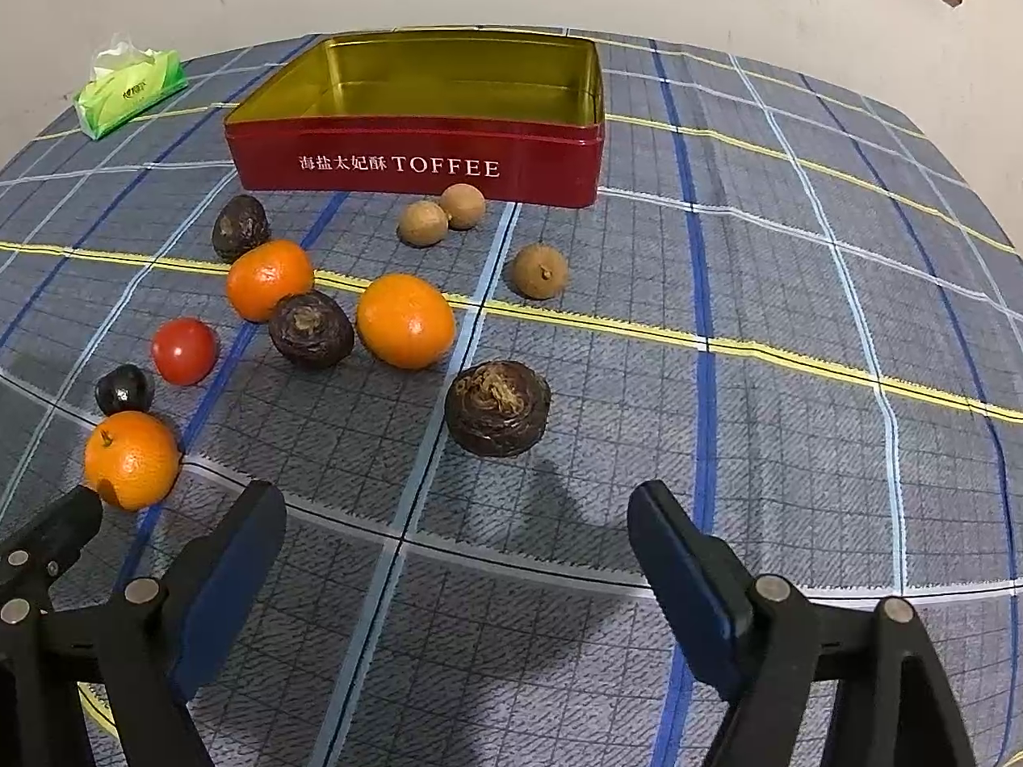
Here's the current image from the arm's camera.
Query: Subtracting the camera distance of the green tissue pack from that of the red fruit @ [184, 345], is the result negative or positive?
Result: negative
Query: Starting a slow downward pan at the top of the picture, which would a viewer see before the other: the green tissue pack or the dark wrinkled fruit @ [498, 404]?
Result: the green tissue pack
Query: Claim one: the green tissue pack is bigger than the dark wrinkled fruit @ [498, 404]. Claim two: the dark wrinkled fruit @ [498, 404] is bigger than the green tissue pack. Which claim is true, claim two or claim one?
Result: claim one
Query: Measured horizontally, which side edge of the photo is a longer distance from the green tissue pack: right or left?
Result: right
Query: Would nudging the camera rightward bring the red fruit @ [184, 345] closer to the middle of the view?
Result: no
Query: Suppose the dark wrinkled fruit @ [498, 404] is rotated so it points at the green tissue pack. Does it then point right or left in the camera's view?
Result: left
